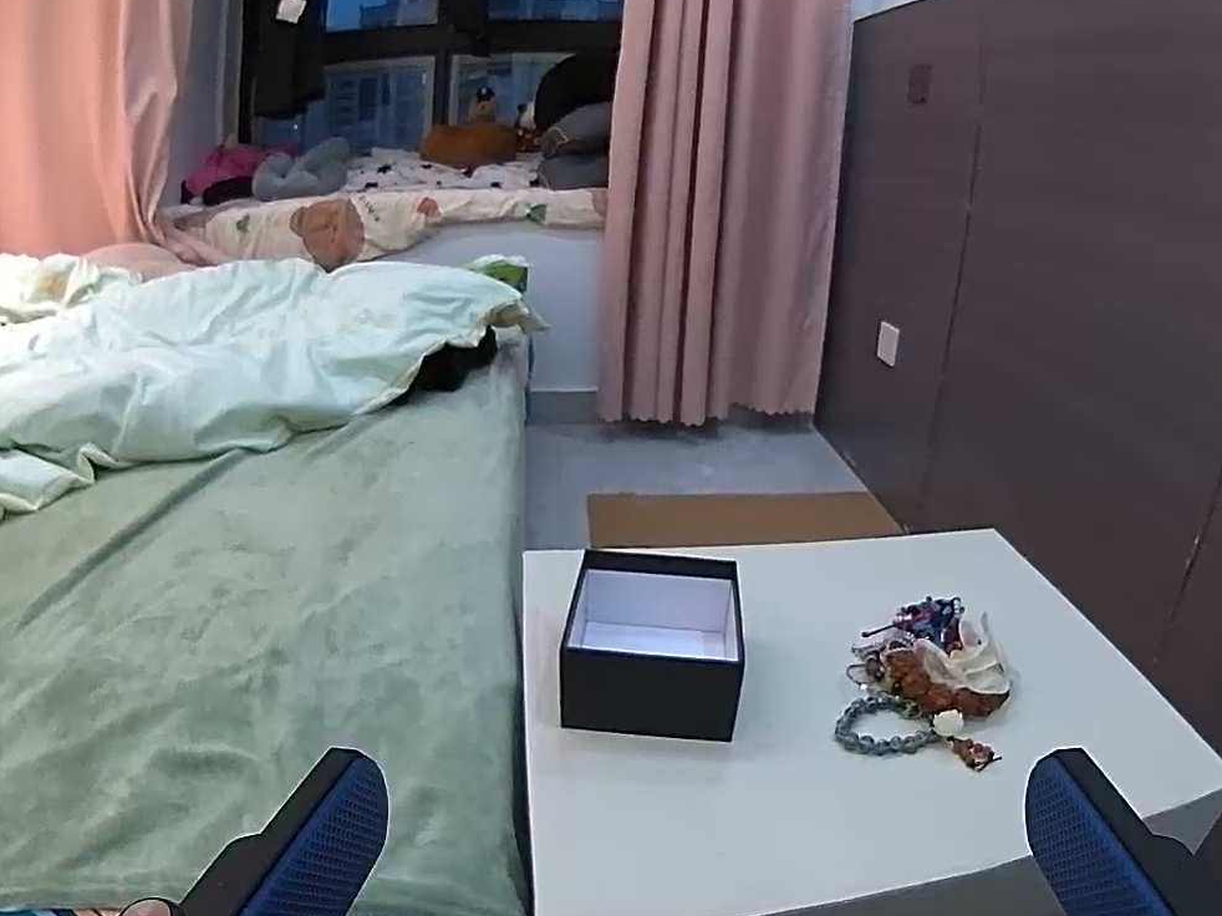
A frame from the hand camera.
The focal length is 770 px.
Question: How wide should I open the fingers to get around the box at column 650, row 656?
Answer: 10.1 centimeters

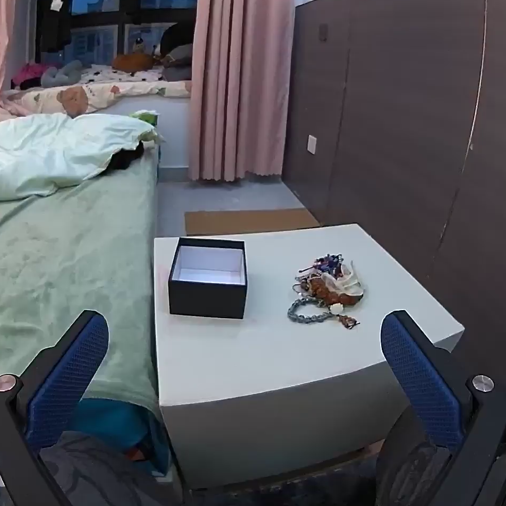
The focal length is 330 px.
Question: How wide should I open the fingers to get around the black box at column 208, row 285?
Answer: 10.3 centimeters

